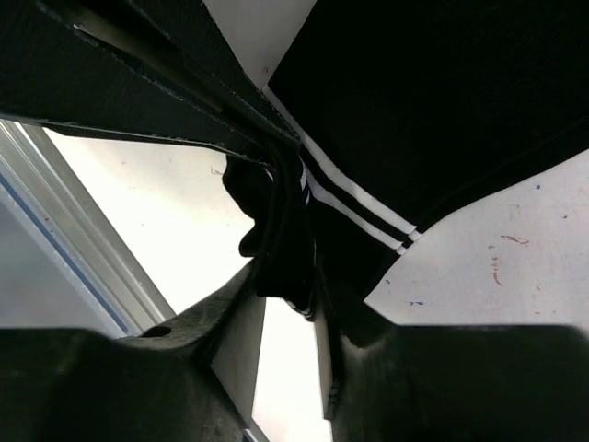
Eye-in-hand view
the sock at [442, 92] range from camera (m) = 0.109
the spot at pixel [77, 190] range from camera (m) = 0.230
the spot at pixel [399, 390] range from camera (m) = 0.035
the spot at pixel [1, 267] range from camera (m) = 0.369
the spot at pixel [137, 98] range from camera (m) = 0.075
the spot at pixel [521, 388] range from camera (m) = 0.031
the spot at pixel [433, 87] depth (m) = 0.109
